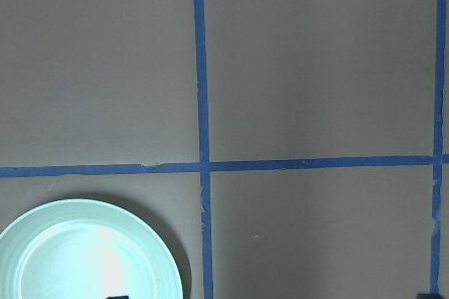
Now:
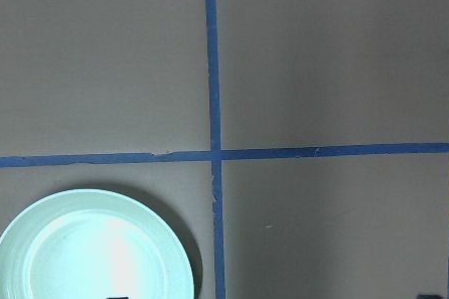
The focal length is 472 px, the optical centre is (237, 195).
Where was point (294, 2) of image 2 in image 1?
[281, 20]
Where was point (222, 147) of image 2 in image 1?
[211, 159]
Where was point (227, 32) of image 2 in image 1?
[216, 48]
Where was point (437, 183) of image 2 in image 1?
[419, 195]
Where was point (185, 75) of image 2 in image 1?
[175, 89]
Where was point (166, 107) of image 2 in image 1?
[157, 119]
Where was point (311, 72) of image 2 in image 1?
[297, 87]
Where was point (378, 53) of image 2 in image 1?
[361, 70]
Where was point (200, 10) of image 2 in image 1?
[190, 27]
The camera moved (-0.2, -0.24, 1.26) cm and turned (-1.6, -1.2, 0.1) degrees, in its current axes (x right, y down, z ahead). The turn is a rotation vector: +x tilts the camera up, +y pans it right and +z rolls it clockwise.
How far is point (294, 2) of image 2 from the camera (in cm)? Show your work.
In image 1: (281, 20)
Lens distortion: small
Corrected for the turn = (281, 20) rotated by (1.6, 1.2, -0.1) degrees = (291, 4)
Shift in x = 291 - 294 = -3 px, too small to triangulate
Depth ≈ 44.0 cm
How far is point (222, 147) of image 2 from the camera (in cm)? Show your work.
In image 1: (211, 159)
Lens distortion: small
Corrected for the turn = (211, 159) rotated by (1.6, 1.2, -0.1) degrees = (221, 146)
Shift in x = 221 - 222 = -1 px, too small to triangulate
Depth ≈ 45.9 cm
